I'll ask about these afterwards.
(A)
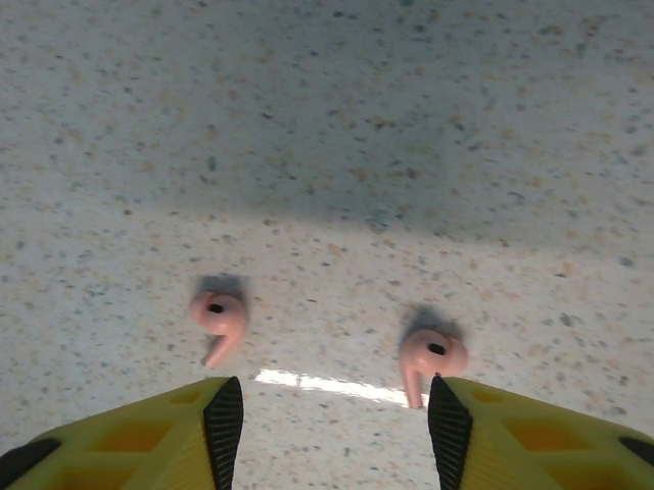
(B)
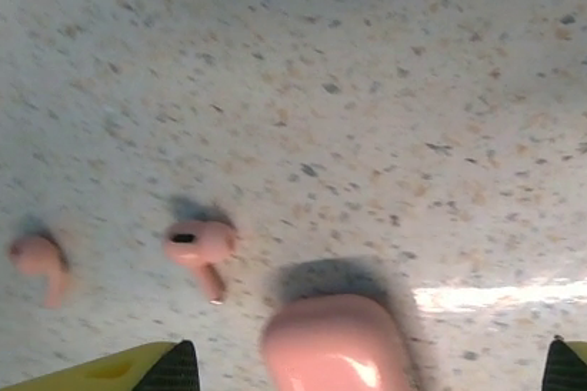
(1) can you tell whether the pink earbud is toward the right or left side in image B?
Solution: left
